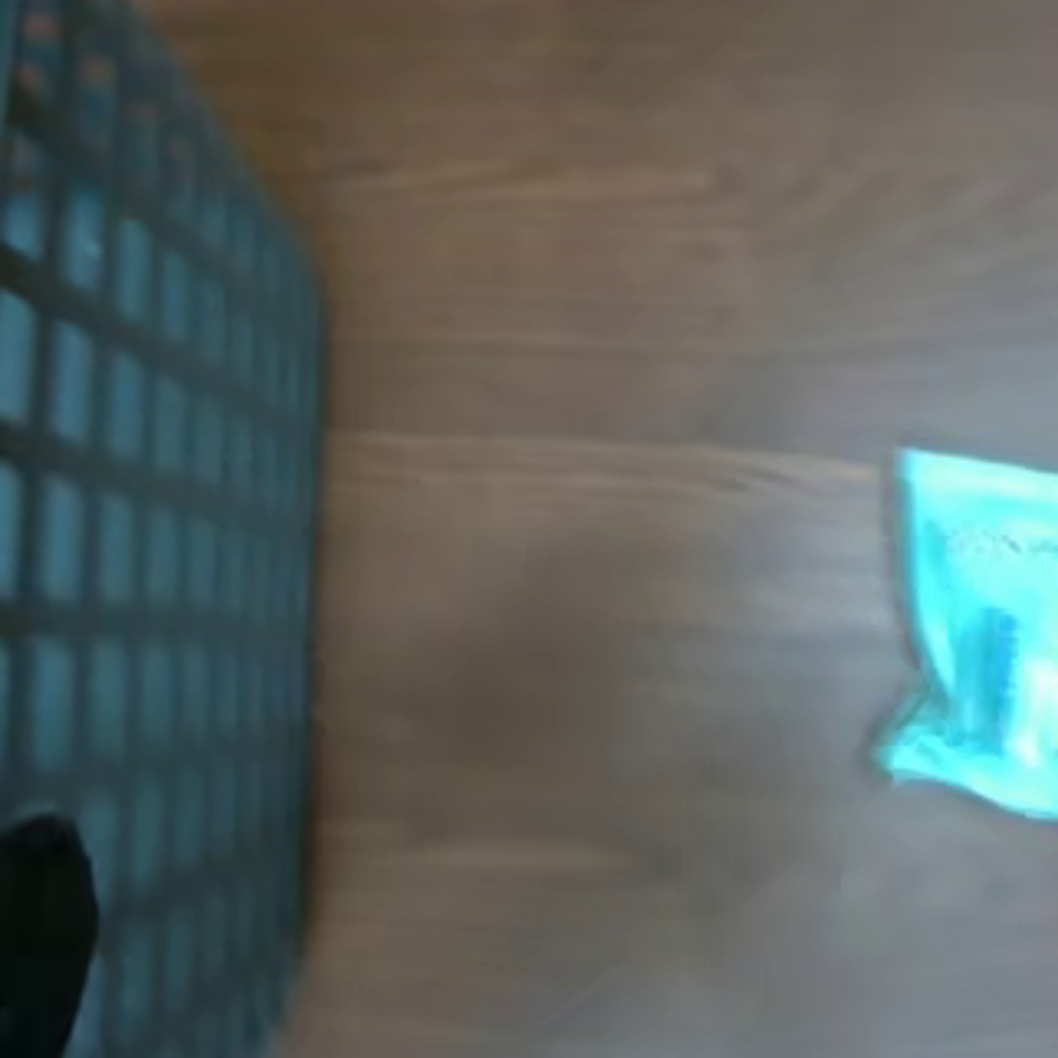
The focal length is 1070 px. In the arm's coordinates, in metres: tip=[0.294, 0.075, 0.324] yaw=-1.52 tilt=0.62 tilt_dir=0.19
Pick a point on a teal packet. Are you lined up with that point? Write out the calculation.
Teal packet: at (1013, 530)
Going straight down, the gripper lands at: (713, 717)
Gap right in the image ≈ 0.113 m
Gap up in the image ≈ 0.071 m
Image right, in the arm's axes = (cos(yaw), sin(yaw)) = (cos(-1.52), sin(-1.52)) = (0.051, -0.999)
Image up, in the arm's axes = (-sin(yaw), cos(yaw)) = (0.999, 0.051)
Move = gap right · image right + gap up · image up = 0.113 · (0.051, -0.999) + 0.071 · (0.999, 0.051) = (0.077, -0.109) m
Goal = tip + move = (0.294, 0.075) + (0.077, -0.109) = (0.371, -0.034) m
Length of the move = √(0.077² + (-0.109)²) = 0.133 m
Lined up (within 0.02 m)? 0.133 ≥ 0.02, so no
